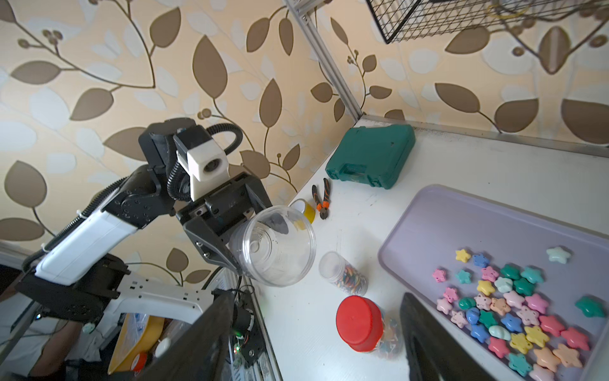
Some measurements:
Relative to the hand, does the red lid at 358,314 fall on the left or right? The answer is right.
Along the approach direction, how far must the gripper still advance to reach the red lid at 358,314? 0.154 m in the pointing direction.
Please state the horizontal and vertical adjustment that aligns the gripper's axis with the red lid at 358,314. Move 0.075 m right and 0.228 m down.
